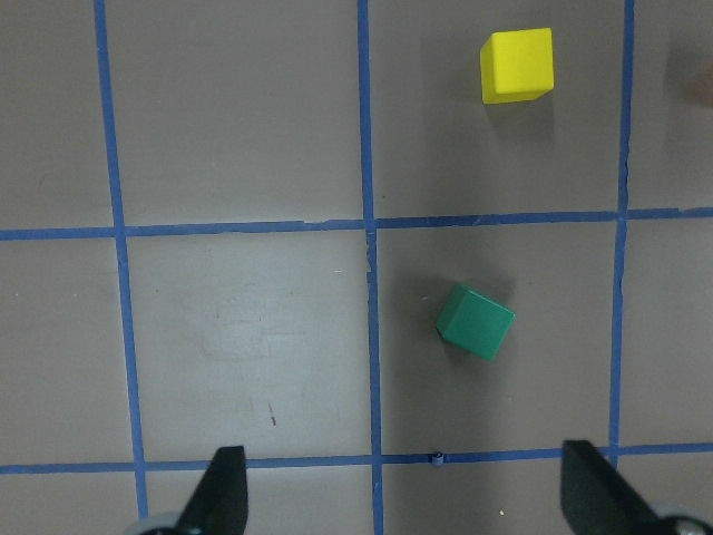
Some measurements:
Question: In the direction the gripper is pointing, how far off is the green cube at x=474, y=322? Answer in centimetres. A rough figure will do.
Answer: 29 cm

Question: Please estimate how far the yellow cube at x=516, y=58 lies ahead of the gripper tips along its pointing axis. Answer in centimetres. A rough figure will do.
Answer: 29 cm

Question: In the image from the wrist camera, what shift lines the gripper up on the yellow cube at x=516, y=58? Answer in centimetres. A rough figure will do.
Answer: right: 12 cm, then up: 20 cm

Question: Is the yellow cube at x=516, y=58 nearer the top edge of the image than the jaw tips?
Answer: yes

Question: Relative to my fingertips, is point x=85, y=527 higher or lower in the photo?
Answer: lower

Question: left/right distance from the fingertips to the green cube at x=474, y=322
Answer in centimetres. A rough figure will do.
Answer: right: 9 cm

